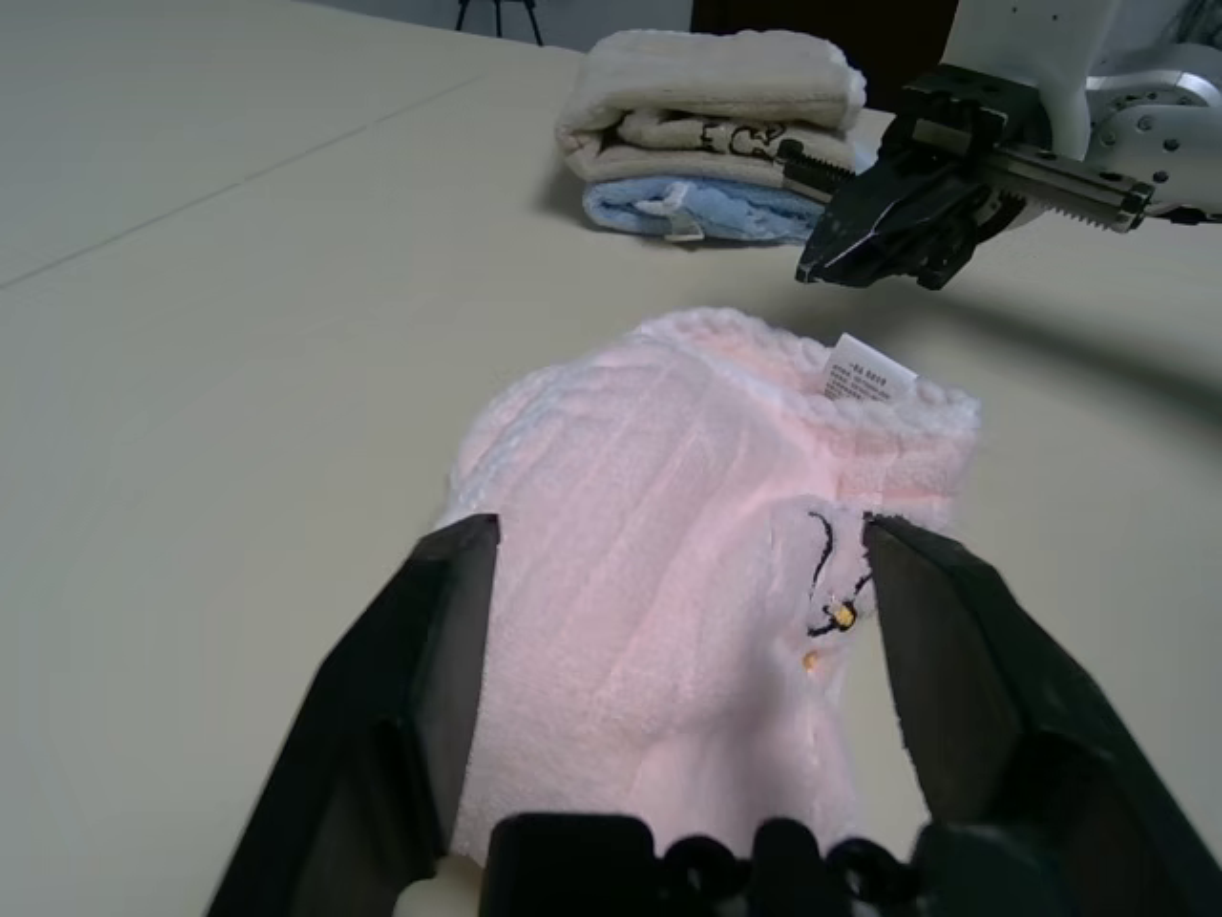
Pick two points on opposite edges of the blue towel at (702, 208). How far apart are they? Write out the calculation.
Physical size ~ 3.2 cm
Edge pixels: (702, 238), (703, 179)
Apparent size = sqrt((703 - 702)**2 + (238 - 179)**2) = 59 px
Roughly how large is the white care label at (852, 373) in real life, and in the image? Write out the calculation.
Physical size ~ 2.3 cm
Edge pixels: (829, 360), (895, 398)
Apparent size = sqrt((895 - 829)**2 + (398 - 360)**2) = 76 px
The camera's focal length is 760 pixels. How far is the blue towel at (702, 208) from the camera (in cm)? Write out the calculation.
Depth = focal length * physical size / apparent size = 760 * 3.2 / 59 = 41.2 cm
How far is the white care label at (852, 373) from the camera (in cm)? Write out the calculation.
Depth = focal length * physical size / apparent size = 760 * 2.3 / 76 = 23.0 cm
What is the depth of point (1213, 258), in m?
0.47
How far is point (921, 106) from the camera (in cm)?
26.6
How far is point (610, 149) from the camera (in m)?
0.42
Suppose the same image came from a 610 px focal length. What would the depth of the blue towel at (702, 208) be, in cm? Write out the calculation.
Depth = focal length * physical size / apparent size = 610 * 3.2 / 59 = 33.1 cm
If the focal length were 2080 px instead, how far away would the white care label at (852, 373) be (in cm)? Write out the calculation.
Depth = focal length * physical size / apparent size = 2080 * 2.3 / 76 = 62.9 cm
